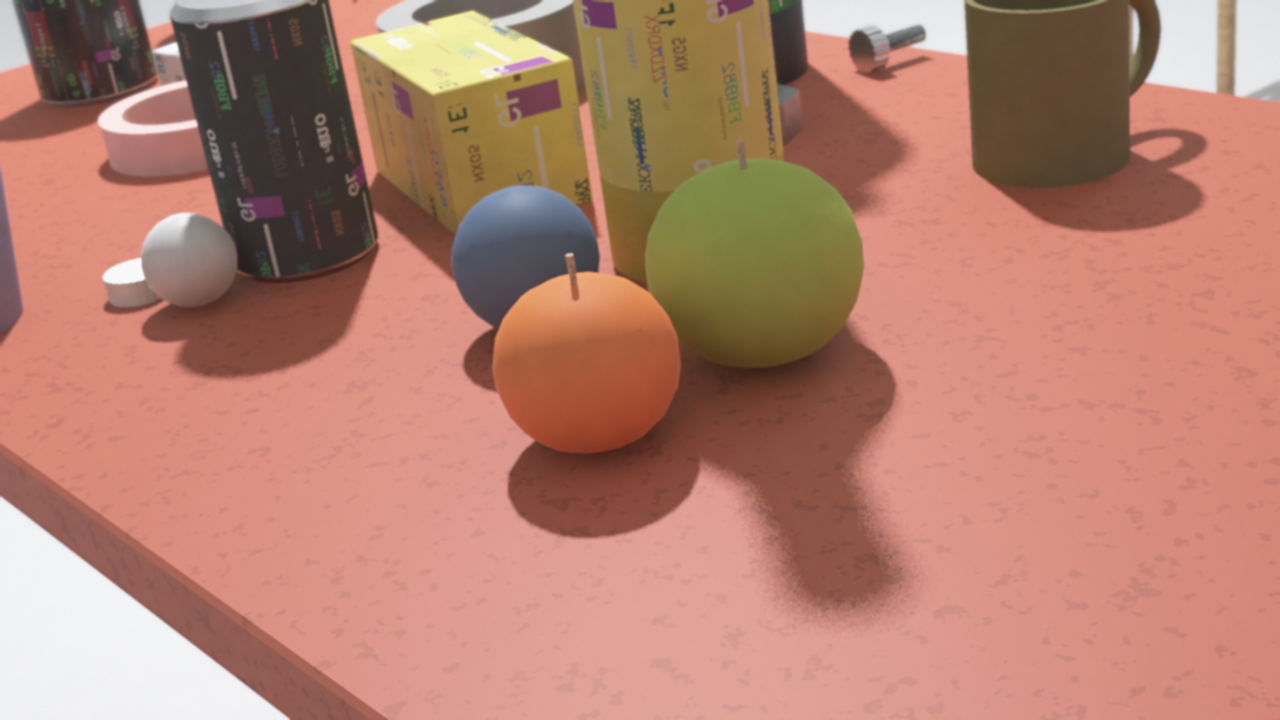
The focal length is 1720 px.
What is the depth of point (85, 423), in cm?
64.6
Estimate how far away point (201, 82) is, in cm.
71.3
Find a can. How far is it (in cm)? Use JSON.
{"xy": [277, 134], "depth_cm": 71.6}
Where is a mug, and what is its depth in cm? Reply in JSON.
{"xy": [1054, 87], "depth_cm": 71.3}
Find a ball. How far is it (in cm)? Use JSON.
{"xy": [518, 248], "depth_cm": 63.1}
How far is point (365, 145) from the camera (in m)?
0.92
